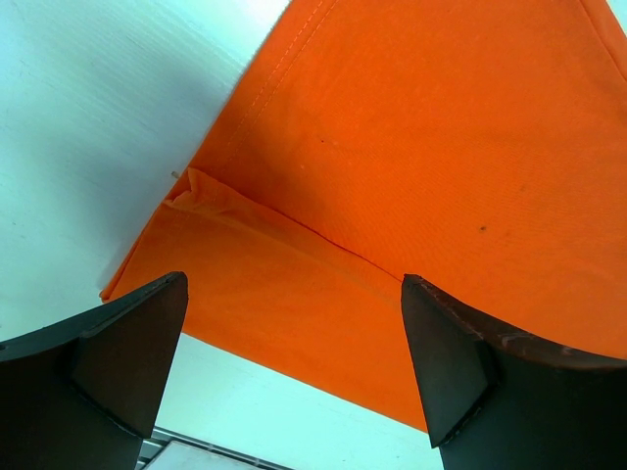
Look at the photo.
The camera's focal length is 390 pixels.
Q: The surface at (x=389, y=275) is how far from the camera?
A: 22.5 inches
B: 11.0 inches
A: B
Q: Give me the depth of the surface at (x=115, y=361).
A: 3.8 inches
B: 5.8 inches
C: 2.4 inches
A: A
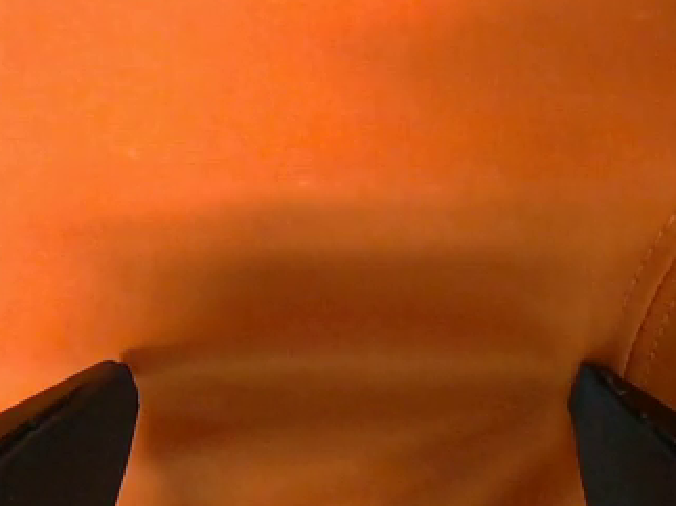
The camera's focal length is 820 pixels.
Q: The surface at (x=256, y=287) is how far from the camera?
A: 43.5 inches
B: 5.7 inches
C: 11.3 inches
D: 22.1 inches
A: B
Q: Give me the depth of the surface at (x=296, y=233).
A: 5.6 inches
B: 1.2 inches
C: 2.6 inches
D: 0.6 inches
A: A
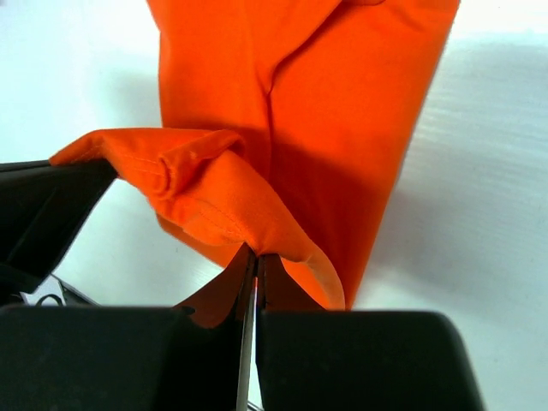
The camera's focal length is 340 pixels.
Q: The surface at (x=43, y=157) is how far from the camera?
A: 17.2 inches
B: 5.6 inches
C: 30.2 inches
D: 9.9 inches
A: A
Q: Give me the depth of the surface at (x=173, y=80).
A: 16.9 inches
B: 9.9 inches
A: B
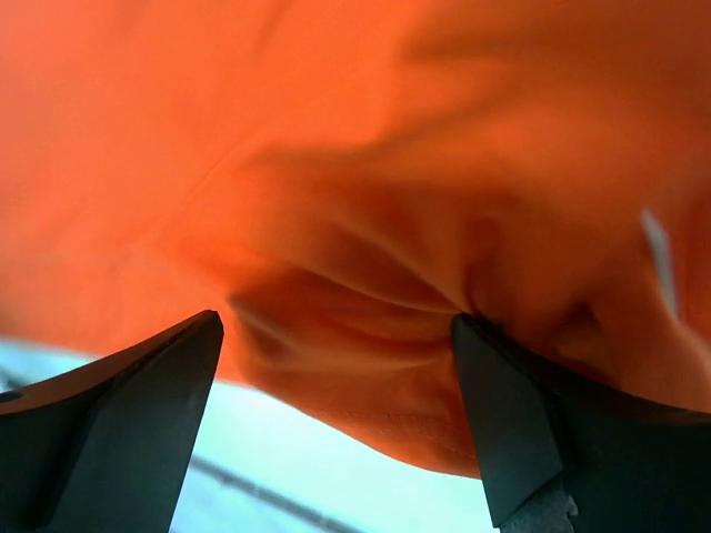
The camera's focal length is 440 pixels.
Q: The surface at (x=356, y=242) is how far from the camera?
A: 10.6 inches
B: 2.9 inches
C: 5.5 inches
D: 1.5 inches
A: C
Q: Give me the depth of the surface at (x=626, y=148).
A: 7.7 inches
B: 5.4 inches
C: 11.0 inches
D: 3.8 inches
A: D
